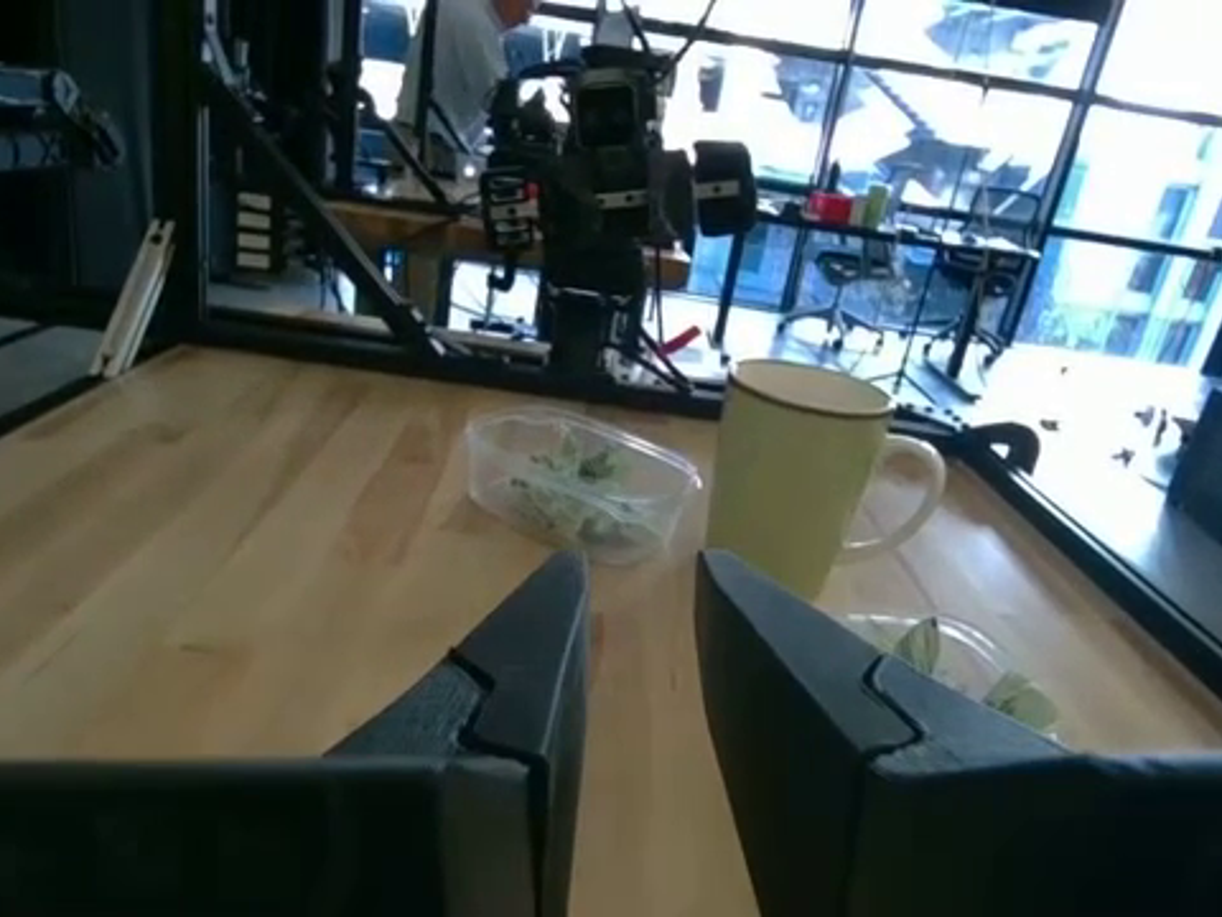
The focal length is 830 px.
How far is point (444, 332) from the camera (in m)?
0.81
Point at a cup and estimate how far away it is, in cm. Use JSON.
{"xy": [808, 441], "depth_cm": 44.1}
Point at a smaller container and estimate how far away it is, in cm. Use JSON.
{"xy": [589, 487], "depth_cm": 49.7}
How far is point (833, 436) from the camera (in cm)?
43.7
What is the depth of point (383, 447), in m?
0.60
